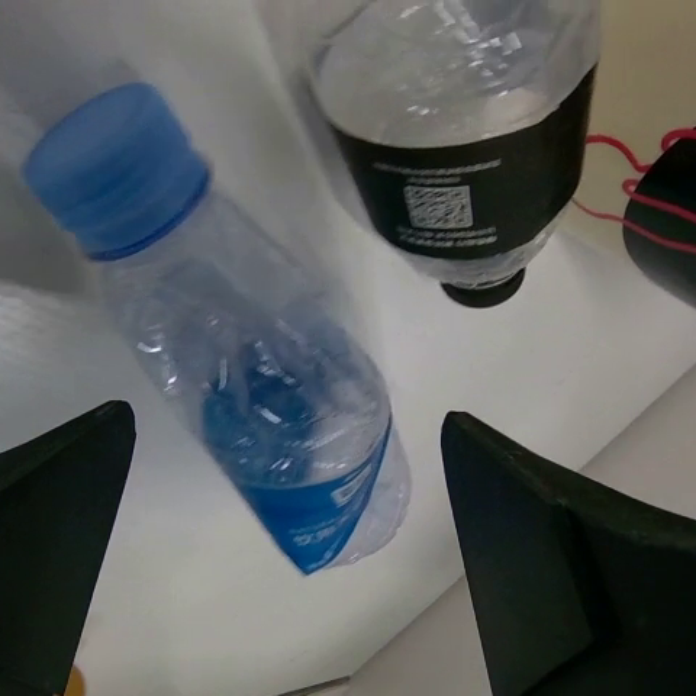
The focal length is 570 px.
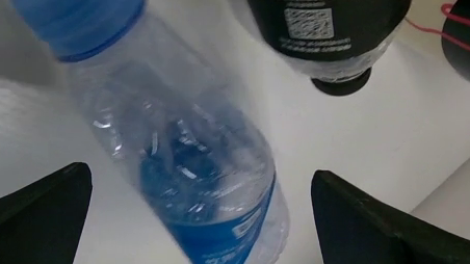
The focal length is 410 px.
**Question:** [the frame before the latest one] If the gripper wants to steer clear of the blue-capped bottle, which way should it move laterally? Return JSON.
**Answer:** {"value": "right"}

